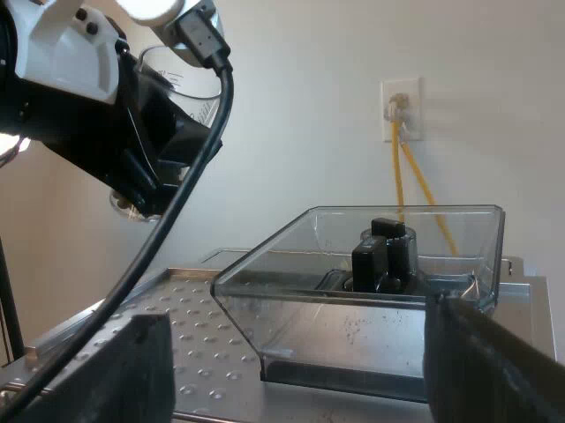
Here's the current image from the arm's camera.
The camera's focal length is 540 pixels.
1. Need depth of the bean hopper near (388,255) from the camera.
Looks like 32.5 cm.
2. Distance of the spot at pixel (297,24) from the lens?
Close to 109.4 cm.
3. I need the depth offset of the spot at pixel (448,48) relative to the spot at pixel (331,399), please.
The spot at pixel (448,48) is 74.8 cm farther back.
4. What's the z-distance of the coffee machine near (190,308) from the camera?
Looks like 39.9 cm.
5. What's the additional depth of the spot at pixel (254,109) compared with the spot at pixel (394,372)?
90.7 cm.
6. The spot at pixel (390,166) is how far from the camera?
Approximately 109.1 cm.
